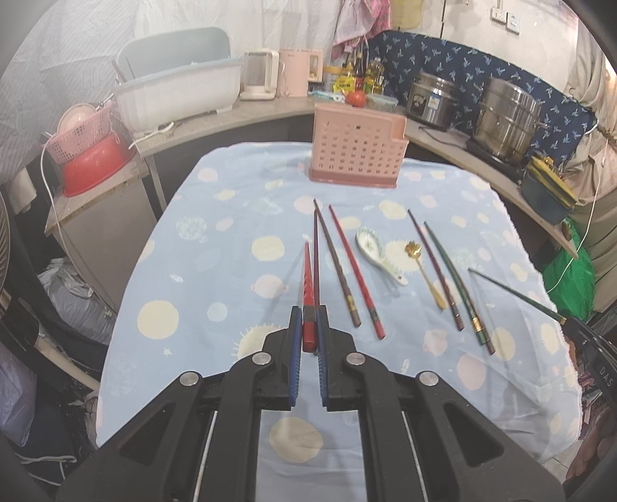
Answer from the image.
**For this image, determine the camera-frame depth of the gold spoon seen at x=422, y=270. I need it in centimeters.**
32.1

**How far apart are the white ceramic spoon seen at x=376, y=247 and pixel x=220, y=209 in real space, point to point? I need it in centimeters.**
26.0

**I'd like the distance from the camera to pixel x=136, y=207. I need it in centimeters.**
53.8

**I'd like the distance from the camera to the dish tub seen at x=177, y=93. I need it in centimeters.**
47.5

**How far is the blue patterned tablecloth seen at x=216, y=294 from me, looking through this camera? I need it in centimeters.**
27.0

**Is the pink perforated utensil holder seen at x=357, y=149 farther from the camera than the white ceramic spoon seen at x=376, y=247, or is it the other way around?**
pink perforated utensil holder

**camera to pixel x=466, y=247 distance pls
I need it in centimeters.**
35.9

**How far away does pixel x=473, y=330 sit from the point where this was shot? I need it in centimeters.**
25.1

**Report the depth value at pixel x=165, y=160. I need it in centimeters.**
52.8

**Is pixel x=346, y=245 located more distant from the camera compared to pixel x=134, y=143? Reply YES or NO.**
NO

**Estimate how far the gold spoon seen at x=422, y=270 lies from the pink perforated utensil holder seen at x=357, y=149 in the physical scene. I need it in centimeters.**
24.8

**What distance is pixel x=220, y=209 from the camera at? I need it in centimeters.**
37.9

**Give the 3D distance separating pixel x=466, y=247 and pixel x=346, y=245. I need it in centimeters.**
23.0

